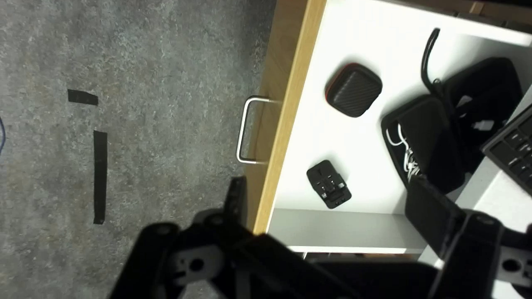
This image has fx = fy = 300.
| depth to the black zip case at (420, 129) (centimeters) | 48.5 |
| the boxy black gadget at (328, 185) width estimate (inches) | 2.0 |
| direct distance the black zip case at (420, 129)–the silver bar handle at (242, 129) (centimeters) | 28.3 |
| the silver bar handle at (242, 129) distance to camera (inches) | 17.2 |
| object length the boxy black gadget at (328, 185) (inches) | 3.3 |
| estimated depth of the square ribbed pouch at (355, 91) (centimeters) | 44.5 |
